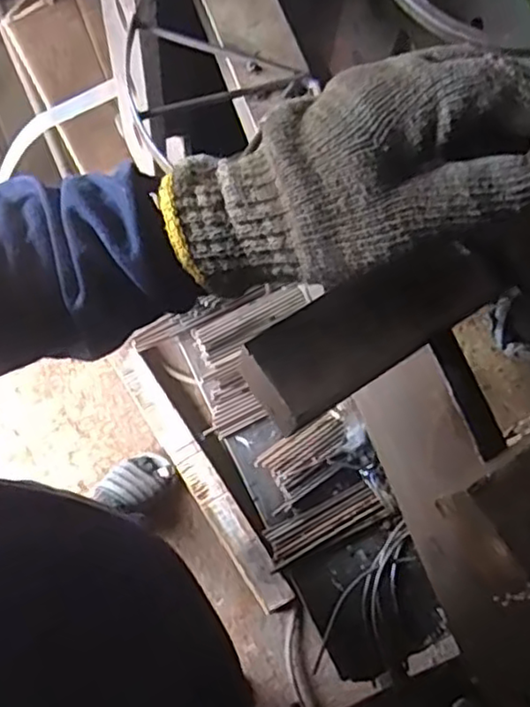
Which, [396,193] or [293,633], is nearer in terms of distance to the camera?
[396,193]

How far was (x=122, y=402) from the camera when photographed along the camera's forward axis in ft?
4.435

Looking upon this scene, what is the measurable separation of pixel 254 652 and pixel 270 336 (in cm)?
104.9

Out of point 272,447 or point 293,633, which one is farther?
point 293,633

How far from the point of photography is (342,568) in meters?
0.912

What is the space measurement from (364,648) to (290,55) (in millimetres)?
738

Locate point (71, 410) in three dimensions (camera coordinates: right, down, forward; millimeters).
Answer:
(-390, 115, 1346)

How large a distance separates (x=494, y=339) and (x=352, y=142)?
1260mm

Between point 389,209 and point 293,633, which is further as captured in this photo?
point 293,633

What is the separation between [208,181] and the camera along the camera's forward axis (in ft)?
0.979

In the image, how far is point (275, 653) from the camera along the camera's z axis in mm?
1238

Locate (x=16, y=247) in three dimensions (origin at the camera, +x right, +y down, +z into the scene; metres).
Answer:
(-0.110, -0.047, 0.293)

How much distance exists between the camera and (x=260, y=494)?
36.58 inches

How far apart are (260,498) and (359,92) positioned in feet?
2.382

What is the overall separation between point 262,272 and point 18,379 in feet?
3.866

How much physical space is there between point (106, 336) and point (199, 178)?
95 millimetres

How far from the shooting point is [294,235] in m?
0.284

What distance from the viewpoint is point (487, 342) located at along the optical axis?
1.443 m

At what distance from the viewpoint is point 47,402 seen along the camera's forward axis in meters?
1.346

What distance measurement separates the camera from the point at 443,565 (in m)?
0.506

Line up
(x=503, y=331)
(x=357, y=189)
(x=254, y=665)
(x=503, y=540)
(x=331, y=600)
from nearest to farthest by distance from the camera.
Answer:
(x=357, y=189) < (x=503, y=540) < (x=331, y=600) < (x=254, y=665) < (x=503, y=331)

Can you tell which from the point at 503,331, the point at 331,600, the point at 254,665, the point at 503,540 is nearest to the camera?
the point at 503,540

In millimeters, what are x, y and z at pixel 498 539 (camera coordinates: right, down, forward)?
(111, 89, 328)
